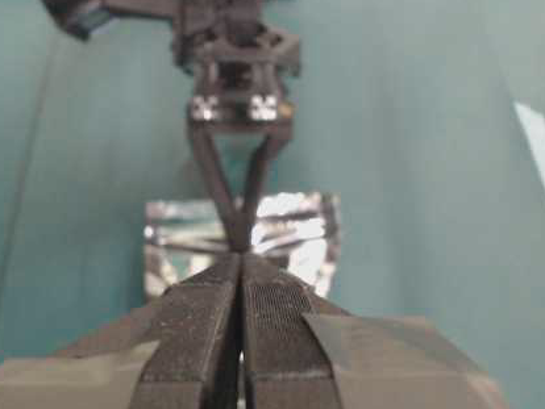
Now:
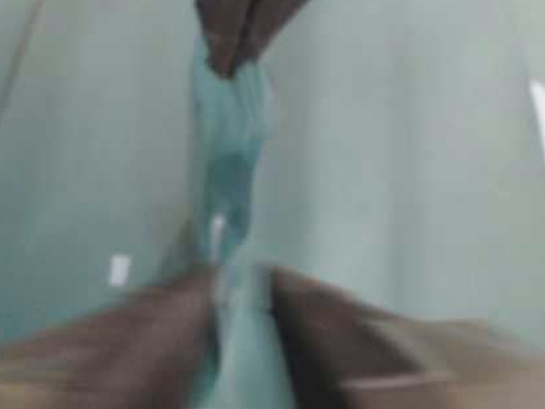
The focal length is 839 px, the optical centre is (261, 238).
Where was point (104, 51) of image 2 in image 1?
[102, 151]
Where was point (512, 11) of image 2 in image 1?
[487, 38]
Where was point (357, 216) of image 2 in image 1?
[361, 263]
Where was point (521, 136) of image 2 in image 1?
[512, 157]
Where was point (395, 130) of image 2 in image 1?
[387, 174]
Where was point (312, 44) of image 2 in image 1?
[297, 106]
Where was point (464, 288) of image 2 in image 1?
[475, 315]
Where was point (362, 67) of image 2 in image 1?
[348, 120]
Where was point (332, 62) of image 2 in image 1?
[318, 120]
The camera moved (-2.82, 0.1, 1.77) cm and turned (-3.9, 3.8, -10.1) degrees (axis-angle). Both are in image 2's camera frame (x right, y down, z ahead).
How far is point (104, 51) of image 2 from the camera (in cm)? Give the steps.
Same point in image 1: (102, 151)
Lens distortion: small
With the camera's turn undone = (102, 151) rotated by (3.9, -3.8, 10.1) degrees = (65, 59)
Shift in x = 65 - 104 = -39 px
Pixels from centre = 65 - 261 = -196 px
Depth = (focal length * move right - pixels from centre * move ahead) / shift = (839 * (-2.82) - (-196) * 1.77) / (-39) = (-2365.98 - (-346.92)) / (-39) = -2019.06 / (-39) = 51.8 cm
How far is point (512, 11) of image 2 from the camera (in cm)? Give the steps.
Same point in image 1: (487, 38)
Lens distortion: small
With the camera's turn undone = (487, 38) rotated by (3.9, -3.8, 10.1) degrees = (468, 19)
Shift in x = 468 - 512 = -44 px
Pixels from centre = 468 - 261 = 207 px
Depth = (focal length * move right - pixels from centre * move ahead) / shift = (839 * (-2.82) - 207 * 1.77) / (-44) = (-2365.98 - 366.39) / (-44) = -2732.37 / (-44) = 62.1 cm
